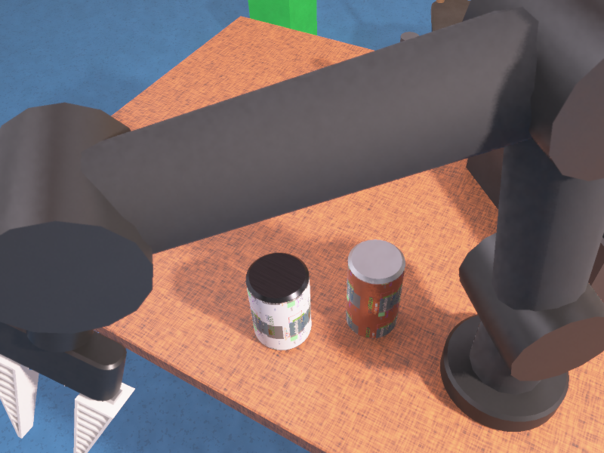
[INFO] distance from camera to the can at [374, 288]: 63 cm.
[INFO] the spot at [171, 271] distance from lens: 80 cm.
[INFO] the spot at [426, 46] range from camera: 33 cm.
[INFO] the spot at [558, 167] depth (from camera): 33 cm.
[INFO] the spot at [395, 73]-the spot at [511, 423] closer to camera: The spot at [395, 73].
[INFO] viewer distance to the spot at [151, 47]: 276 cm.
